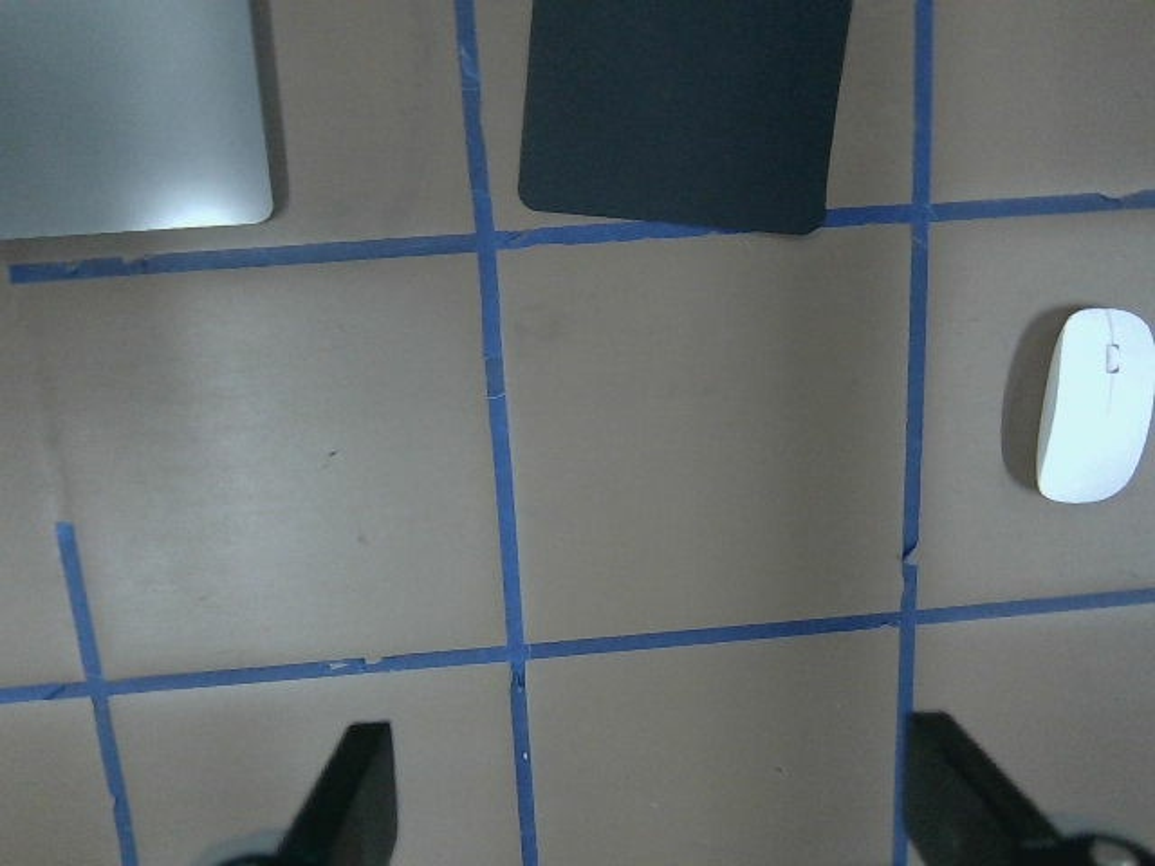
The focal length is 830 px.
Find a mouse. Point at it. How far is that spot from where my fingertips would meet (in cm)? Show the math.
Where the fingertips would meet: at (645, 740), depth ≈ 16.0 cm
Mouse: at (1101, 379), depth ≈ 46.1 cm
Forward = object depth − fingertip depth = 46.1 − 16.0 = 30.1 cm
Right of the fingertips ≈ 27.4 cm
Down from the fingertips ≈ -8.6 cm
Total distance = √(forward² + right² + down²) = √(30.1² + 27.4² + (-8.6)²) = 41.6 cm
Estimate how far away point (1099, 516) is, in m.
0.50
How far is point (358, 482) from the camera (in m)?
0.47
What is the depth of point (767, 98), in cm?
43.9
